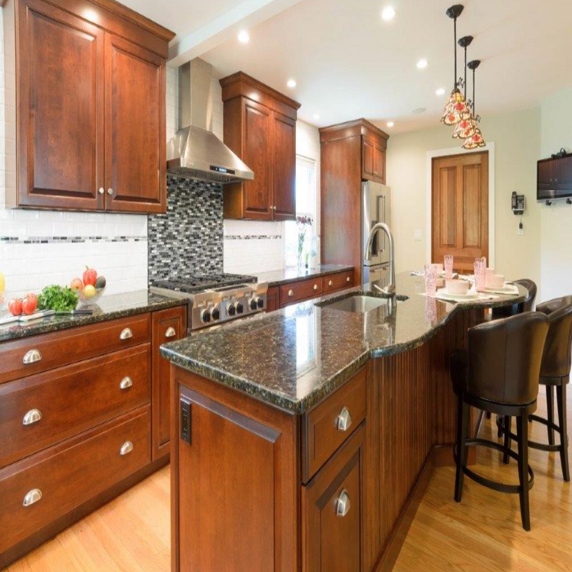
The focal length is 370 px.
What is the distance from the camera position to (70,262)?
2.32 m

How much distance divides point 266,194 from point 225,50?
122 cm

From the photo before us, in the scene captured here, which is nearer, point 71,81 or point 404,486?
point 404,486

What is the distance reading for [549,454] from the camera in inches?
93.2

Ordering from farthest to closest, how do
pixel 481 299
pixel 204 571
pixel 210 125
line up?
pixel 210 125
pixel 481 299
pixel 204 571

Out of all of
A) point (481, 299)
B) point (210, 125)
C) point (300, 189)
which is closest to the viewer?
point (481, 299)

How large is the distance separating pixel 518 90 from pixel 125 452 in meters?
4.67

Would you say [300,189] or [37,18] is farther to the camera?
[300,189]

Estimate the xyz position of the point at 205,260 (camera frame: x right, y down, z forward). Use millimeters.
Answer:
(-715, -224, 3288)

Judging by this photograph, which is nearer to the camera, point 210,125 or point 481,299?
point 481,299

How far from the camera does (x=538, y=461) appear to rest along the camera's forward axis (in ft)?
7.56

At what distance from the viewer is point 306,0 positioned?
2273 millimetres

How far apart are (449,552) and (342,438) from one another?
1077 millimetres

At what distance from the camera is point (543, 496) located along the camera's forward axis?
198cm

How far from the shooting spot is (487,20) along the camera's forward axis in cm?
253

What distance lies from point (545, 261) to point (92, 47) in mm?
4628

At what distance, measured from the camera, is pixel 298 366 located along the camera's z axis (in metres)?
1.04

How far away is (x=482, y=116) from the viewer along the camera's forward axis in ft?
14.8

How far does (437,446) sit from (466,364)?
635mm

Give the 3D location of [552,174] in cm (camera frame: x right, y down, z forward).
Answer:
(281, -117, 391)

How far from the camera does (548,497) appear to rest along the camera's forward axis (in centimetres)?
197

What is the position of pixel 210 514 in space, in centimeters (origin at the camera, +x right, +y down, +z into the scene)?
(-23, 68, 110)

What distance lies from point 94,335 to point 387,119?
413 centimetres
